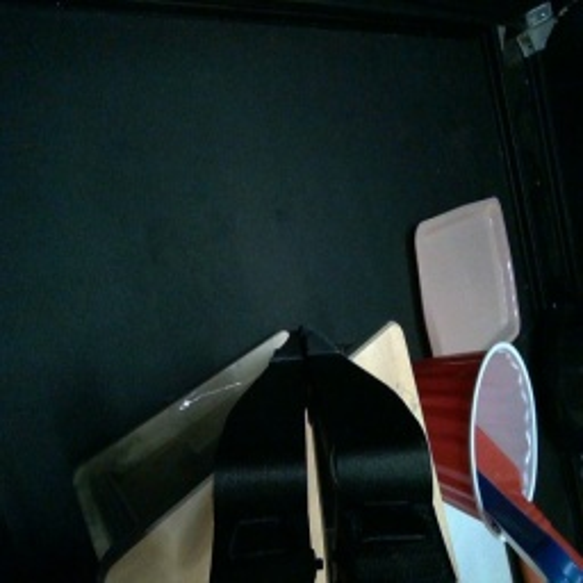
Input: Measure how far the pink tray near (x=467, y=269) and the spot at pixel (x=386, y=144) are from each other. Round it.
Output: 17 cm.
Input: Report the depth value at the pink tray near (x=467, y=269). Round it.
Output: 42 cm.
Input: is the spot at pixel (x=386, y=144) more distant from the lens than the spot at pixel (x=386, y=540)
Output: Yes.
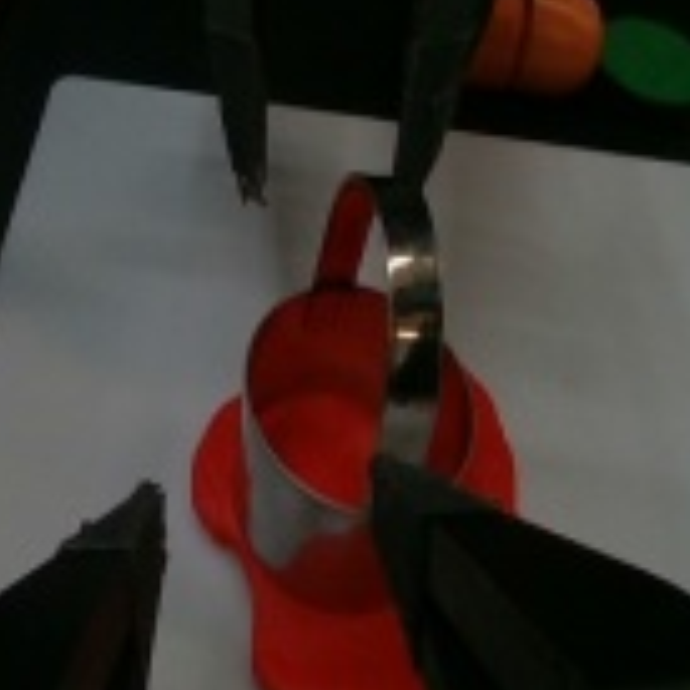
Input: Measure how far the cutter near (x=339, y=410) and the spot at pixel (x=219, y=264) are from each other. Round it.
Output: 7 cm.
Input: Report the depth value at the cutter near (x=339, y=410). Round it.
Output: 22 cm.
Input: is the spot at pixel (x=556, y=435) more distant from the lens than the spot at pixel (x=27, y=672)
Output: Yes.
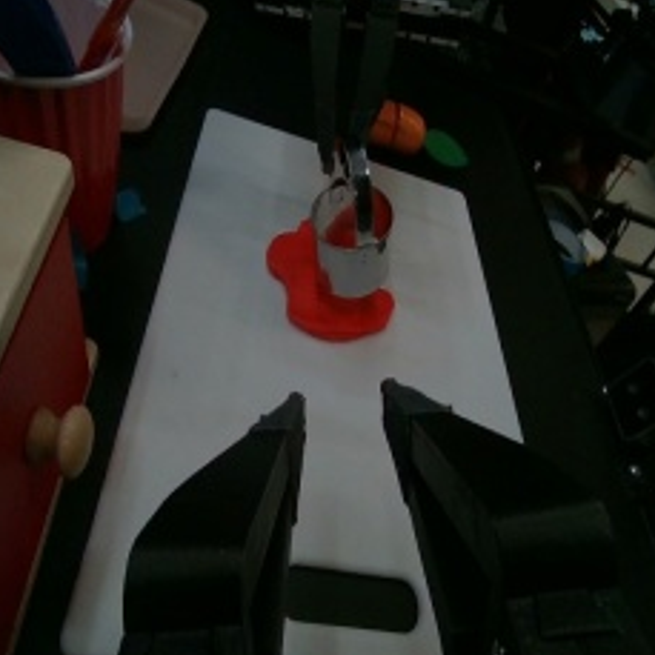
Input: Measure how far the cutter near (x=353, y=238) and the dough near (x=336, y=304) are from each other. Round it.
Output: 5 cm.
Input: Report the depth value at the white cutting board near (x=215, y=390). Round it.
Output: 28 cm.
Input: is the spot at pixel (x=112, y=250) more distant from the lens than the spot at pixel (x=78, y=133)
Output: Yes.
